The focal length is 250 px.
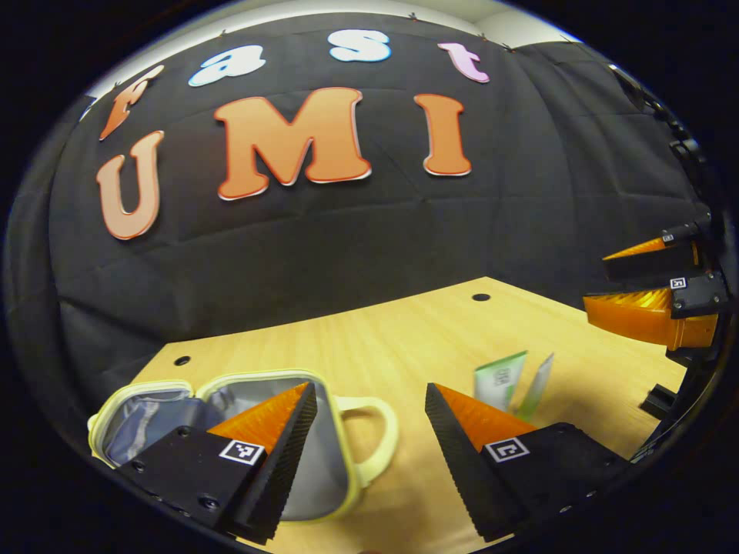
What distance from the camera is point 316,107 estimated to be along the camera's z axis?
0.454m

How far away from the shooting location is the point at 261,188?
49.2 centimetres

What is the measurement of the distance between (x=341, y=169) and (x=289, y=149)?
137 millimetres

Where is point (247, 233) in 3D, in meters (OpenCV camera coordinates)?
(-0.287, -0.117, 0.522)

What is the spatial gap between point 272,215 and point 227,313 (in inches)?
12.50

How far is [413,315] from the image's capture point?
60.2 centimetres

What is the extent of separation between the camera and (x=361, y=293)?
2.138 ft

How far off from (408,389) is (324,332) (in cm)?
28.7

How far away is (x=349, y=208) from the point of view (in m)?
0.568

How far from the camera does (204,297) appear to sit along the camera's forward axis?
54.1 cm

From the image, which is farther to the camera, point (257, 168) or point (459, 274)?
point (459, 274)

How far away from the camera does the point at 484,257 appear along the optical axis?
73.6 centimetres

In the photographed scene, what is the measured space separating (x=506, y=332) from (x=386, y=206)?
43.1 cm

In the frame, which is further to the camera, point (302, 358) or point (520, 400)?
point (302, 358)

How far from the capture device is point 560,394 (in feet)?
0.777

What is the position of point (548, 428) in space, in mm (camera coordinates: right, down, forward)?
(72, 69, 60)

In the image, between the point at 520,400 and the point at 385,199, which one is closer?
the point at 520,400

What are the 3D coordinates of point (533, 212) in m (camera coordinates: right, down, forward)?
(0.533, -0.241, 0.652)

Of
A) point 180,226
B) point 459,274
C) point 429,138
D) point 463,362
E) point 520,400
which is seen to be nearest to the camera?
point 520,400

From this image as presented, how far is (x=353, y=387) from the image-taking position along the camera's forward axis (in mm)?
373

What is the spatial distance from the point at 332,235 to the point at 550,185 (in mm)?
714

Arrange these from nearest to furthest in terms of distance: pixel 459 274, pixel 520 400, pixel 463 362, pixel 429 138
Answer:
pixel 520 400 < pixel 463 362 < pixel 429 138 < pixel 459 274

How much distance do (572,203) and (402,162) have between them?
59.6 cm
